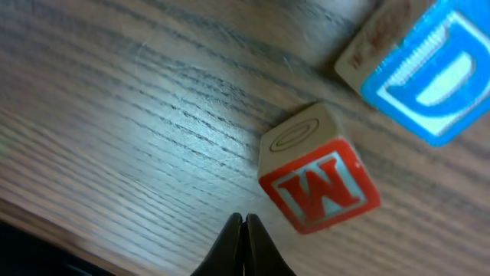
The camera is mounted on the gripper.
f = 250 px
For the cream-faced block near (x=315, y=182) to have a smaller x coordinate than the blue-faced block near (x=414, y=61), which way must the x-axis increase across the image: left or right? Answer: right
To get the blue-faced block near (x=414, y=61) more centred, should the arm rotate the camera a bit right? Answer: yes
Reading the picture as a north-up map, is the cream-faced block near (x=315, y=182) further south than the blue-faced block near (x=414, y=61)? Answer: yes
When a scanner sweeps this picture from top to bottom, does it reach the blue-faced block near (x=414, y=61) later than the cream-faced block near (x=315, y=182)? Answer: no
